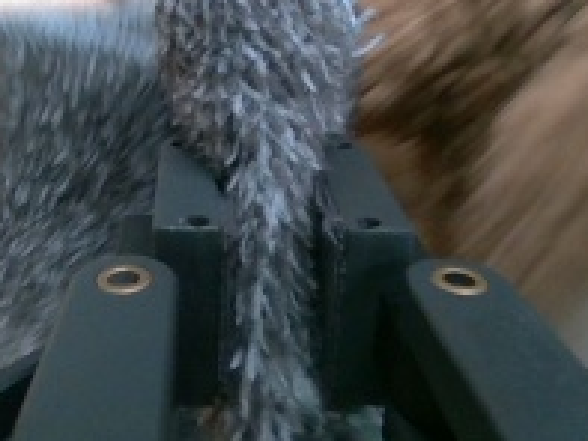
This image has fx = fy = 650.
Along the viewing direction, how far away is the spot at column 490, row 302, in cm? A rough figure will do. Estimated at 8 centimetres.
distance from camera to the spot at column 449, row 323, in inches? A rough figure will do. Roughly 3 inches.
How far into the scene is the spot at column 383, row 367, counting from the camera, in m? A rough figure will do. 0.09 metres from the camera.
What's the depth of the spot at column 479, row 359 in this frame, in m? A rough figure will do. The depth is 0.07 metres.
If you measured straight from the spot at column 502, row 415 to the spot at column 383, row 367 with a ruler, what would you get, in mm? My estimate is 28 millimetres.
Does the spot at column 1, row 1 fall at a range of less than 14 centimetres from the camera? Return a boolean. False
